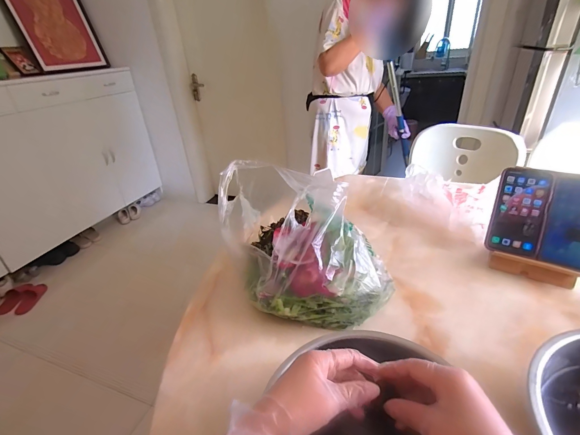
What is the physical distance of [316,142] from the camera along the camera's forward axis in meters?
1.459

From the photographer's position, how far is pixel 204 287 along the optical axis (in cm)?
57.4

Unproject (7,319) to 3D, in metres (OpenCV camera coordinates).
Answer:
(-1.632, 0.591, 1.743)

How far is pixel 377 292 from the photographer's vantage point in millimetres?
478

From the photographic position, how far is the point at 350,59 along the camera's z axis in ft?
3.953

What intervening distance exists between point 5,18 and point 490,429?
296.7 cm

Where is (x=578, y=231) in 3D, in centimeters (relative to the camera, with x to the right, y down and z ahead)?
(49.1, 2.3, 51.3)

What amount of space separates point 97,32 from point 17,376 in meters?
2.306

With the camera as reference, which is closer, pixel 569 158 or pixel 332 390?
pixel 332 390

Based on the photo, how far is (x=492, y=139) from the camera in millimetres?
1115

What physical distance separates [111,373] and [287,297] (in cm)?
190.4

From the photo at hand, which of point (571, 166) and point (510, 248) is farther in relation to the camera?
point (571, 166)

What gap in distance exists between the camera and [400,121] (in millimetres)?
1422

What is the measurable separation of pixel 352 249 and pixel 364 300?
8.0 centimetres

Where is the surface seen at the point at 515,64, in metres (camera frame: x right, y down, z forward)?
(1.161, -0.791, 1.554)

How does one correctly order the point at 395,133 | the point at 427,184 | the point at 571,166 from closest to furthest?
the point at 427,184 → the point at 571,166 → the point at 395,133

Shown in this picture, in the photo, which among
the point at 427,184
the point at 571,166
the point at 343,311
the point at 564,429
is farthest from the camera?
the point at 571,166

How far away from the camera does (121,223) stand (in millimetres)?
2490

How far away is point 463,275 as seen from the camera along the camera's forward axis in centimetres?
55.9

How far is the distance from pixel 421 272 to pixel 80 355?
6.925ft

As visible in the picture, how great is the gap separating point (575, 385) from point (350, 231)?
1.050 feet

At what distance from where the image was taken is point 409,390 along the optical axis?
29.5 cm

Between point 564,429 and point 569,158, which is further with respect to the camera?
point 569,158
